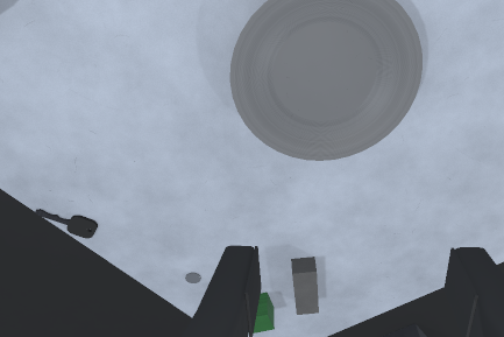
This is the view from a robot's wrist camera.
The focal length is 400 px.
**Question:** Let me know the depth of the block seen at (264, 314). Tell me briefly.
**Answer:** That's 0.465 meters.

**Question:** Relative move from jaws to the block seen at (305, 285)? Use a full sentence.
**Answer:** The block seen at (305, 285) is 0.017 meters to the left, 0.242 meters down and 0.258 meters forward.

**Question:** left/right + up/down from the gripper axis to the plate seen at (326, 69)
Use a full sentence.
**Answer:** Move the gripper 0.002 meters to the left and 0.008 meters up.

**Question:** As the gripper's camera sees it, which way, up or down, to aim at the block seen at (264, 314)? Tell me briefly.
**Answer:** Down.

